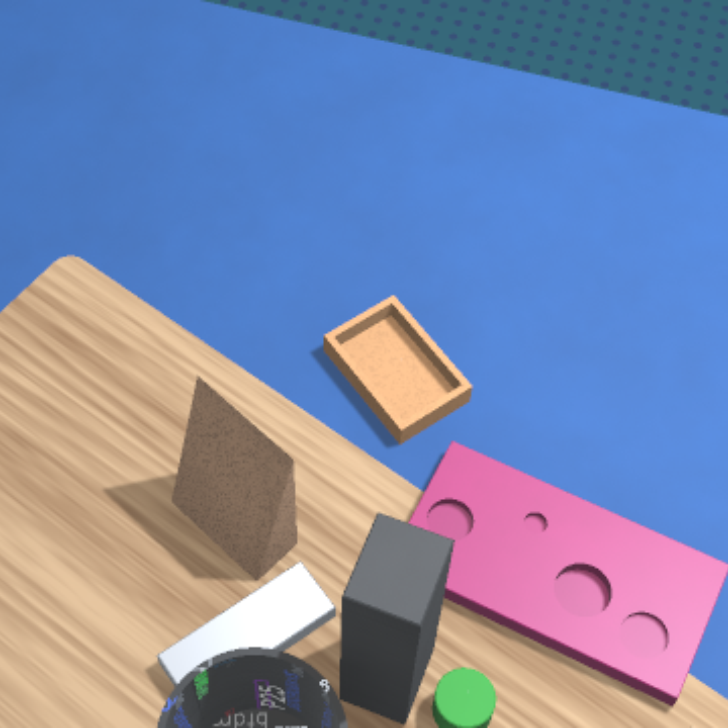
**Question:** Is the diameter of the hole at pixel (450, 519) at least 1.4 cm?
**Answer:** Yes.

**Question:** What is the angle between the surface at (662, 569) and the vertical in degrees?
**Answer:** 90

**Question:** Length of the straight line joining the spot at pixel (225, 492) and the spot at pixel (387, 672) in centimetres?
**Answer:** 13.8

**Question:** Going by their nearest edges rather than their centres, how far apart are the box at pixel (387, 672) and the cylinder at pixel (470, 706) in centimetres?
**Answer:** 0.9

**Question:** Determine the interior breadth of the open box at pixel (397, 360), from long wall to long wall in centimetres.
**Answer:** 4.2

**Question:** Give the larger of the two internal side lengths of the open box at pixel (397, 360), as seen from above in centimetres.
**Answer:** 6.8

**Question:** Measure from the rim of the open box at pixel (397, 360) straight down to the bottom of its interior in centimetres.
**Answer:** 1.3

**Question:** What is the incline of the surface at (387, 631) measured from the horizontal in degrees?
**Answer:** 90

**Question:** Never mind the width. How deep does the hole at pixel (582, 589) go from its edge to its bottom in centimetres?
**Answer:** 0.9

